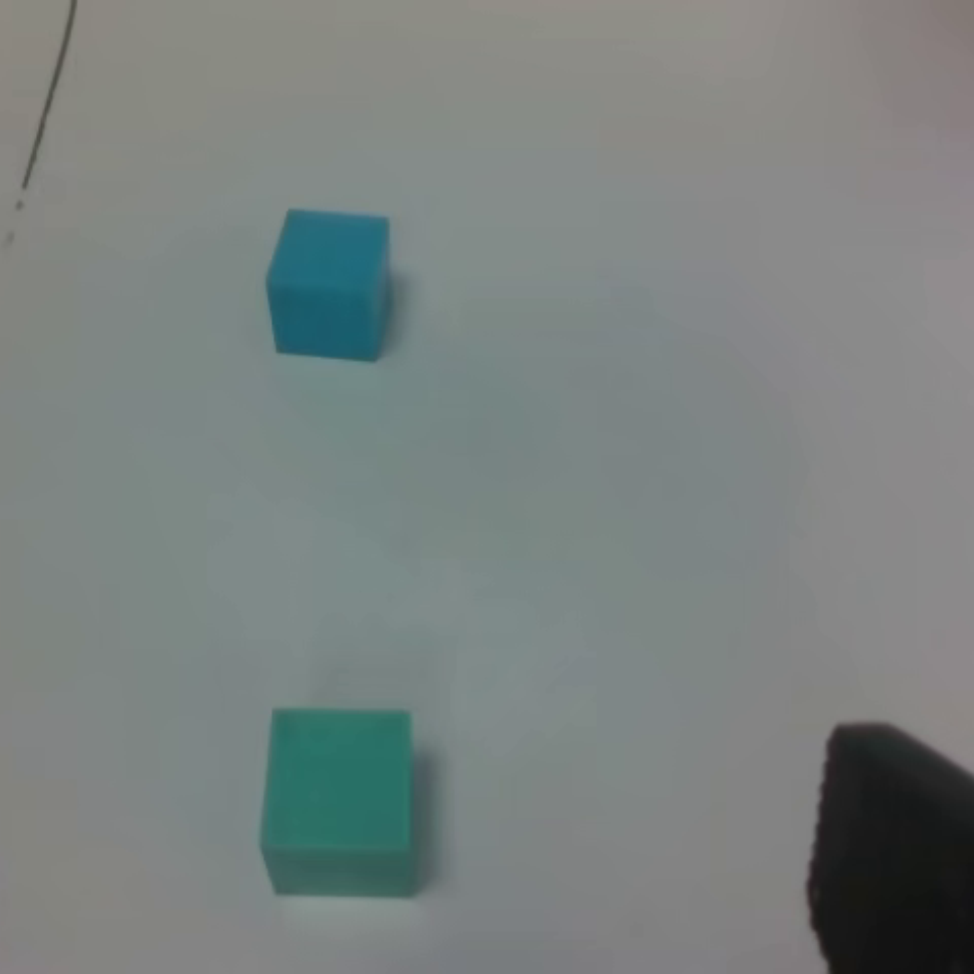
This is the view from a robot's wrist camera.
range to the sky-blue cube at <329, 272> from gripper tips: 33 cm
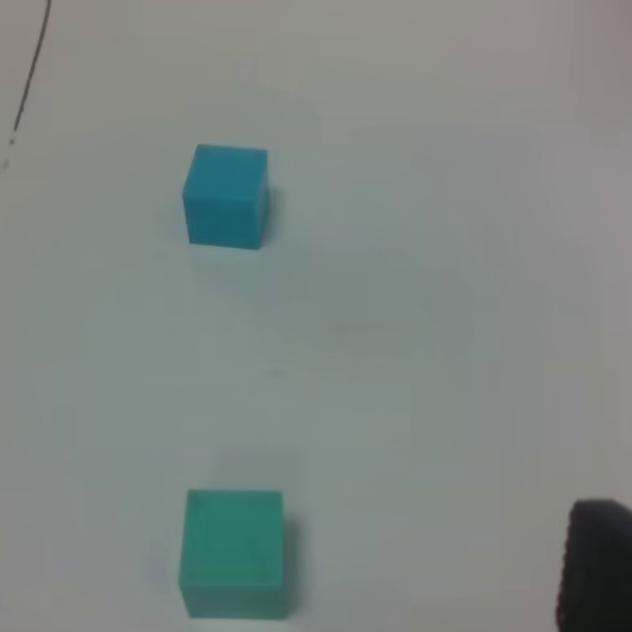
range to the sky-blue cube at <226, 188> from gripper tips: 33 cm
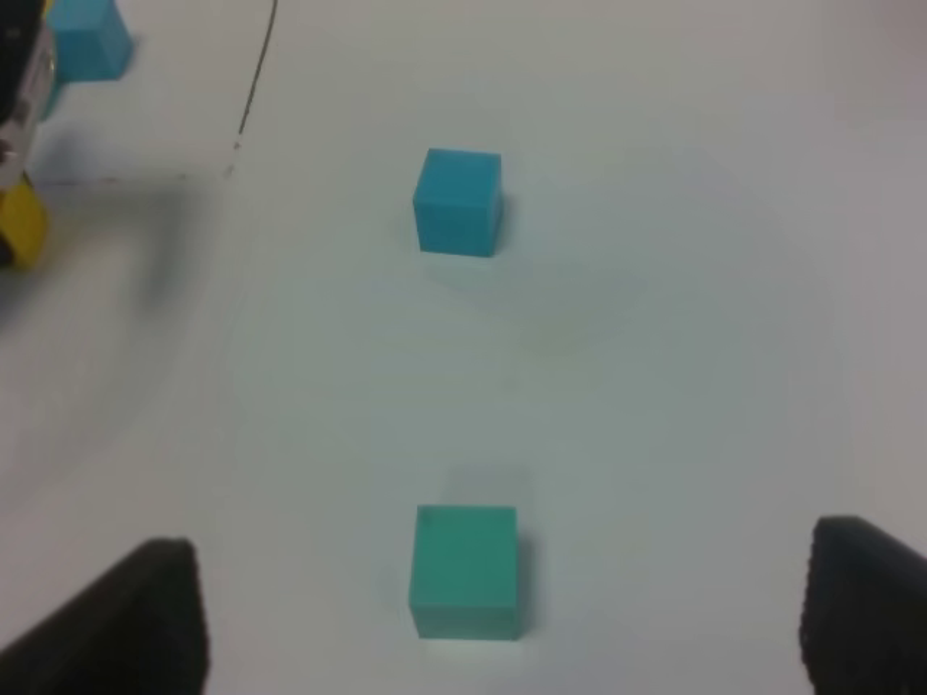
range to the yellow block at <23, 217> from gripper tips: 41 cm
